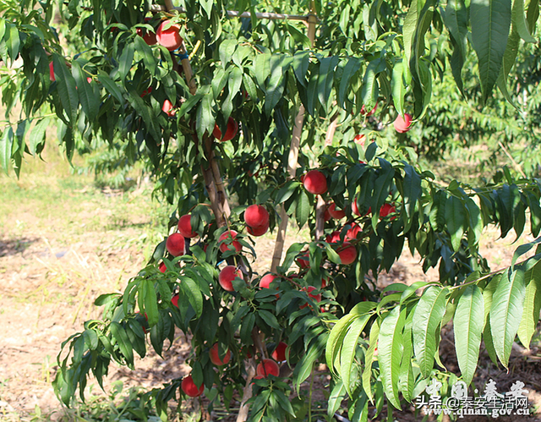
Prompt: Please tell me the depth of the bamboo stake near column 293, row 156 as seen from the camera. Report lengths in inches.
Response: 72.3 in

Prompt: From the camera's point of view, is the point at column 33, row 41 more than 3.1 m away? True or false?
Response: False

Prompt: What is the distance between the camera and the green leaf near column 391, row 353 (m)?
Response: 1.071 m

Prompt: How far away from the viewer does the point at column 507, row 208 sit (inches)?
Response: 58.6 in

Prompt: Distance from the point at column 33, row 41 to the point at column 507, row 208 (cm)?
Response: 103.0 cm

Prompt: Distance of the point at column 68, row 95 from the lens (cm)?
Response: 131.8 cm

